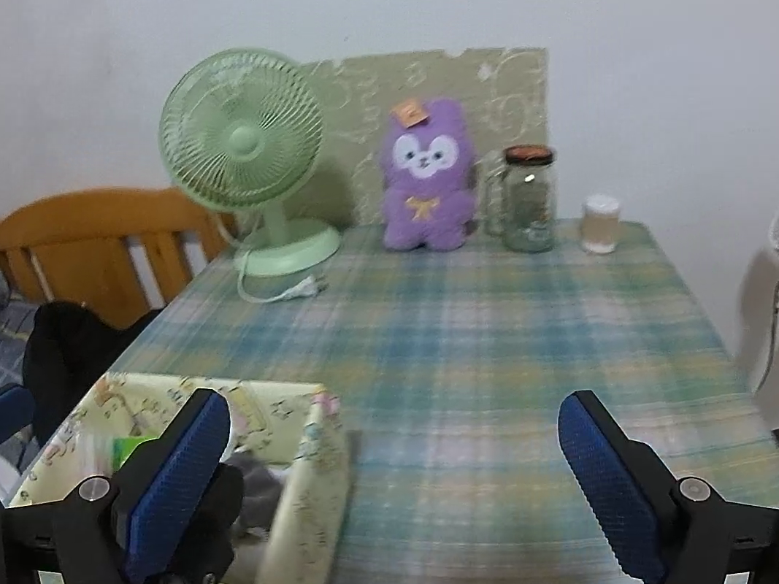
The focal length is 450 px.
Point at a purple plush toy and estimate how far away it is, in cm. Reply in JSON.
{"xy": [426, 160], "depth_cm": 62.0}
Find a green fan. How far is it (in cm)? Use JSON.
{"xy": [240, 120], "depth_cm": 50.0}
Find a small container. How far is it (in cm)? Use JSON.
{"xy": [601, 209], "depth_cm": 57.3}
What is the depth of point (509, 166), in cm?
58.9
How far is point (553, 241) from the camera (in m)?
0.621
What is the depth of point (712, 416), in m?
0.313
